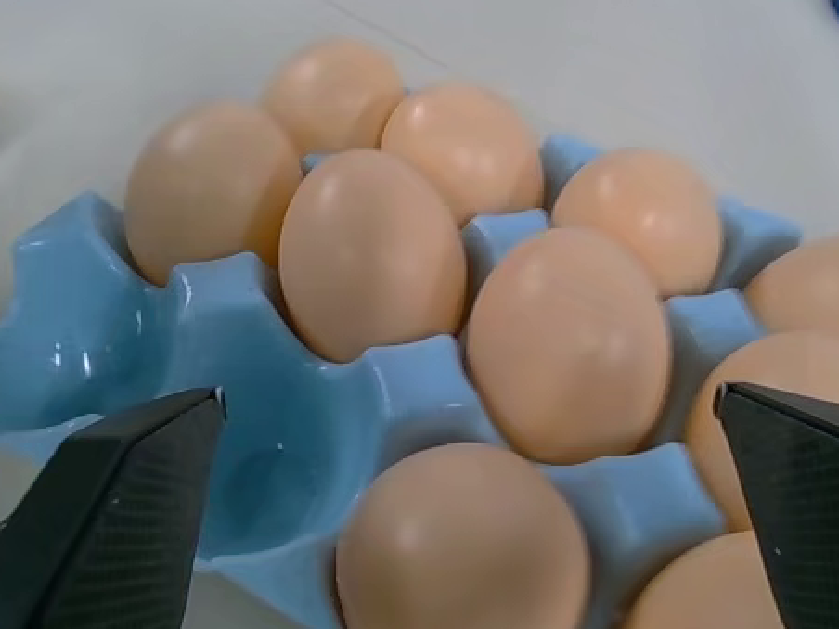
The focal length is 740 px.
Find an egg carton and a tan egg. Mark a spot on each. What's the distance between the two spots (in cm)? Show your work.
Egg carton: at (90, 340), depth: about 16.0 cm
Tan egg: at (568, 334), depth: about 14.1 cm
Offset in the image plane: about 10.1 cm
Depth offset = 16.0 - 14.1 = 1.9 cm
Total distance = sqrt(offset in the image plane^2 + depth offset^2) = sqrt(10.1^2 + 1.9^2) = 10.3 cm
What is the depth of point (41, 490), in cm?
6.7
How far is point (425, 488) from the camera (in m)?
0.115
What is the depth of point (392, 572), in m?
0.112
